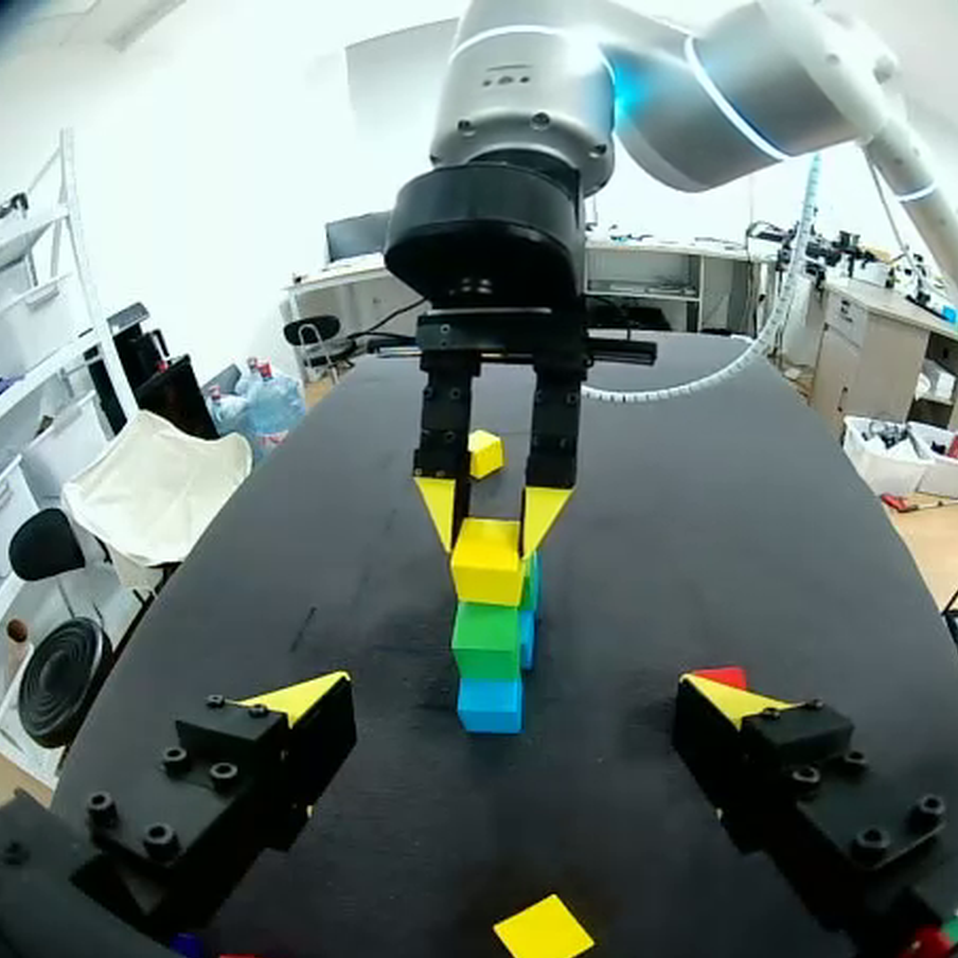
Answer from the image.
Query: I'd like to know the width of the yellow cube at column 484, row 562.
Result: 1.3 inches
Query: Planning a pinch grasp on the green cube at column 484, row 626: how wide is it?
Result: 1.2 inches
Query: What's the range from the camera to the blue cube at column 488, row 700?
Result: 8.3 inches
